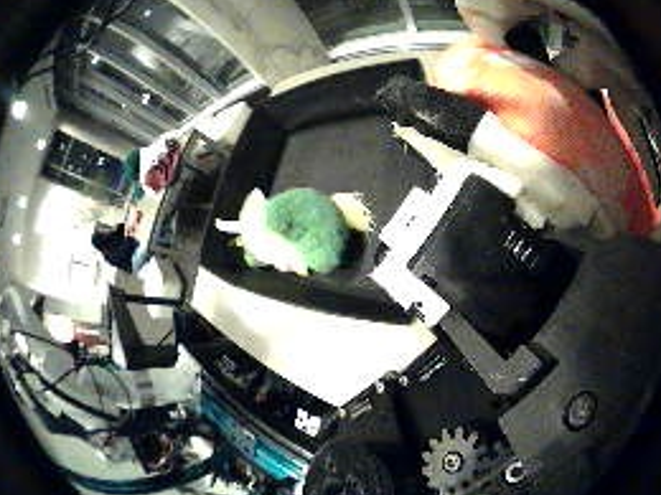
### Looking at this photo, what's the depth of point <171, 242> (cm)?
Roughly 213.8 cm.

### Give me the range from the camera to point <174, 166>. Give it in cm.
Roughly 105.4 cm.

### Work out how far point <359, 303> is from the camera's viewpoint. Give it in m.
Roughly 0.262 m.

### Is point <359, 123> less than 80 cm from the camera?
Yes.

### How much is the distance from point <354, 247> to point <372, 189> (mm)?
Roughly 116 mm.

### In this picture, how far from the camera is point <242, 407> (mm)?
Roughly 308 mm.

